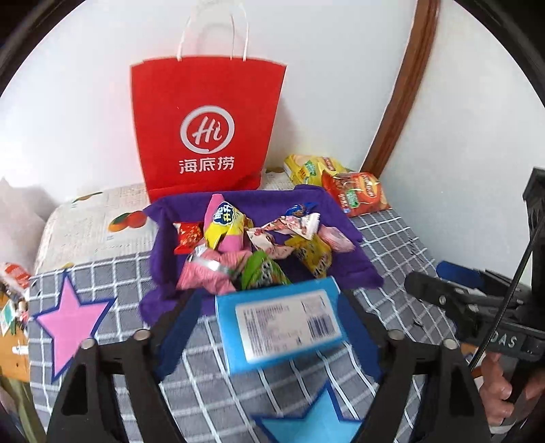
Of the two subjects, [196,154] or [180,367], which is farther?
[196,154]

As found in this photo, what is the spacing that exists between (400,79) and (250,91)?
551 mm

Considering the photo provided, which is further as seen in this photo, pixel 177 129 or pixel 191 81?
pixel 177 129

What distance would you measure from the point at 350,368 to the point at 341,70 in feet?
2.036

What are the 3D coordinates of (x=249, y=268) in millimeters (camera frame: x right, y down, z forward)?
(-26, 42, 269)

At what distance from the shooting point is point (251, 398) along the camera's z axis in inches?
7.74

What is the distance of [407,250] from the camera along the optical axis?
42.5 cm

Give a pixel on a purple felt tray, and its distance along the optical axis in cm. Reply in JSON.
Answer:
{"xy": [330, 209], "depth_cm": 41.2}

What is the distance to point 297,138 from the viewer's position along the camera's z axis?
1.657 feet

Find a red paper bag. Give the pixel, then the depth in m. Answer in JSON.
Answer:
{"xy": [207, 129], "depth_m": 0.280}

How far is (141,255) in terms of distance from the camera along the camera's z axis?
29.3cm

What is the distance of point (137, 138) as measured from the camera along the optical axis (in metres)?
0.241

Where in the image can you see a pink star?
[68,323]

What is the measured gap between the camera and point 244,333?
0.659 feet

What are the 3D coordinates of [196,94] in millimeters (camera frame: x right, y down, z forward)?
(-101, -196, 229)

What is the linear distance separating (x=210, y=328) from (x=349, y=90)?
0.620 m

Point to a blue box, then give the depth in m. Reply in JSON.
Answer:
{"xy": [279, 327], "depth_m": 0.212}

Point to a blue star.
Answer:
[306,423]

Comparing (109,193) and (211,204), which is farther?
(109,193)

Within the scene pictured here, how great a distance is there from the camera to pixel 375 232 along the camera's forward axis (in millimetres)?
443

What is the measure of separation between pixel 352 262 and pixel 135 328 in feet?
1.177

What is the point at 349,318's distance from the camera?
9.3cm
